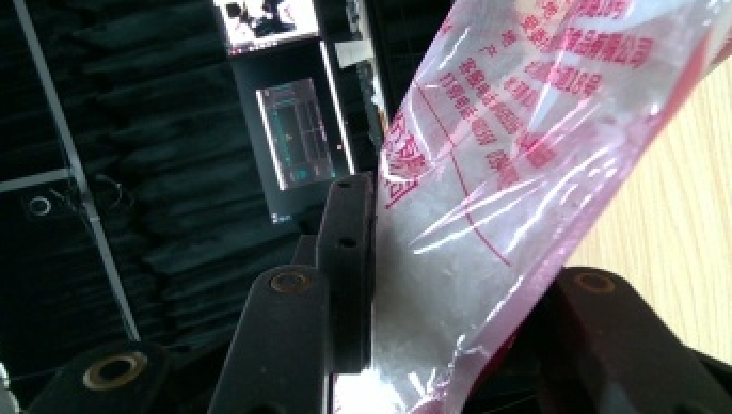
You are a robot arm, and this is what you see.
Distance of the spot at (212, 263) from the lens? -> 250.2 cm
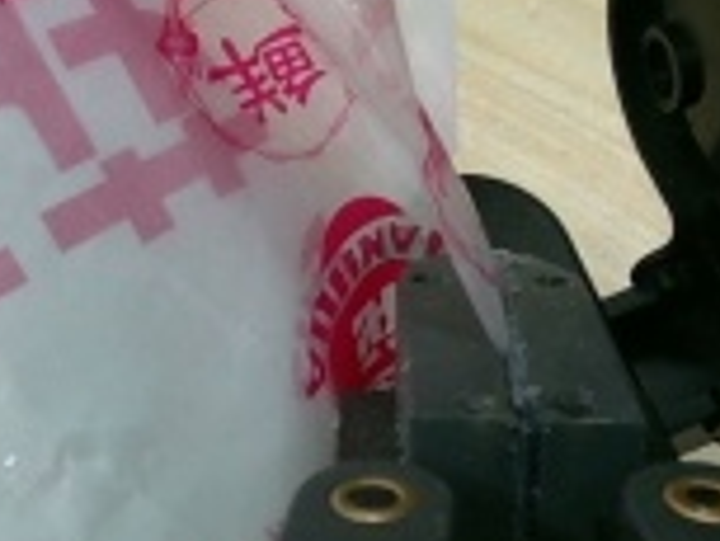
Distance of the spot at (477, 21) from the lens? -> 25.7 cm
